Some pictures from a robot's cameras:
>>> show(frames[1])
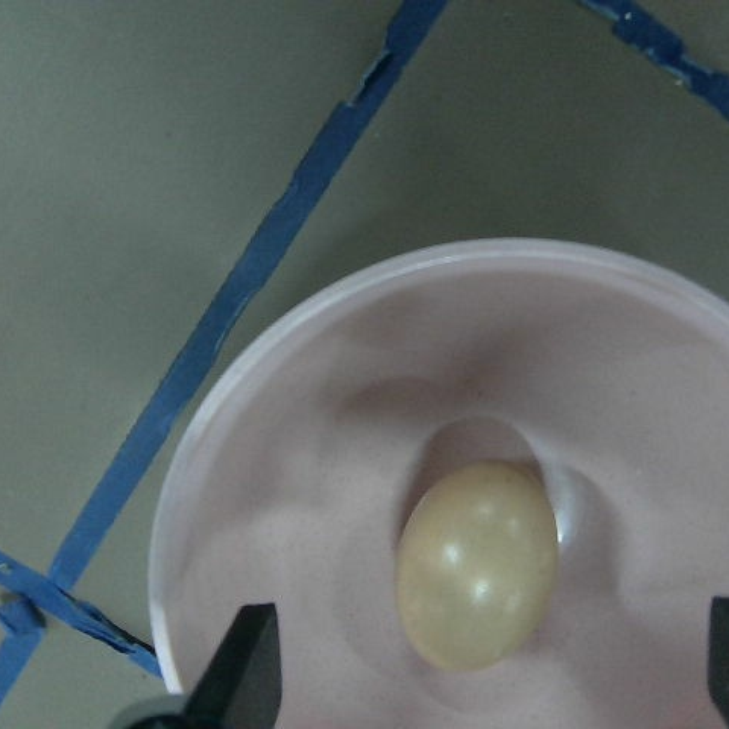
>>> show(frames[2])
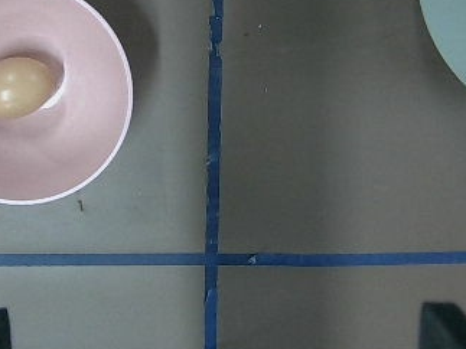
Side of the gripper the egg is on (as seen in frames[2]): left
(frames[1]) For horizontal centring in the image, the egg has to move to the left.
